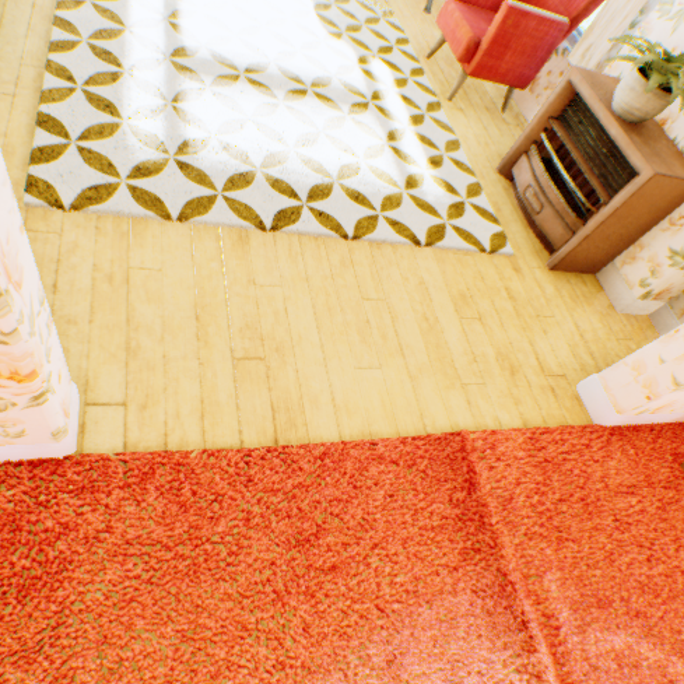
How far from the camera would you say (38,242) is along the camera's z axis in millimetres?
2251

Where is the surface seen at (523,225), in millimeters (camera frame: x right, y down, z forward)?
(1501, -954, 4012)

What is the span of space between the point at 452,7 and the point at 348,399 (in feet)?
14.0

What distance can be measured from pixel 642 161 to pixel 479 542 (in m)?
2.64

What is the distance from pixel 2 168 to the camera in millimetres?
951

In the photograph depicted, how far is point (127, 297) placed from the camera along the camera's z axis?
2268 mm

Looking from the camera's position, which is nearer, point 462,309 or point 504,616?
point 504,616

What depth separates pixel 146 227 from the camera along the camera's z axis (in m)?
2.56

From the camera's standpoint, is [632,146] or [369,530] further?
[632,146]

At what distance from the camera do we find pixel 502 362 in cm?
300

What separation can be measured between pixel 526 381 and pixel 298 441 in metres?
1.63

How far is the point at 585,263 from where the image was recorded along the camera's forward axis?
3.80m

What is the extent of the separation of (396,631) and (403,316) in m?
1.76

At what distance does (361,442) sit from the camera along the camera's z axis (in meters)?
2.26

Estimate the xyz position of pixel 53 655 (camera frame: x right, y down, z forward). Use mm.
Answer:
(-993, 1079, 1376)

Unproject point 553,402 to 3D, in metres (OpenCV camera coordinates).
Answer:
(1.33, 0.40, 2.97)

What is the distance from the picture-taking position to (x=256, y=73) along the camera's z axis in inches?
150

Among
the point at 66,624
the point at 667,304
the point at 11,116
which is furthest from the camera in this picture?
the point at 667,304

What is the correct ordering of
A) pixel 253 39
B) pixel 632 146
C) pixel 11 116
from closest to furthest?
pixel 11 116 < pixel 632 146 < pixel 253 39

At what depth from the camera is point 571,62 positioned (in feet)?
15.1

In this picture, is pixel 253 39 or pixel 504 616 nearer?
pixel 504 616

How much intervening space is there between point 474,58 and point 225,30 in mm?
2261

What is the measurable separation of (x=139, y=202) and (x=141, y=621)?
219 cm
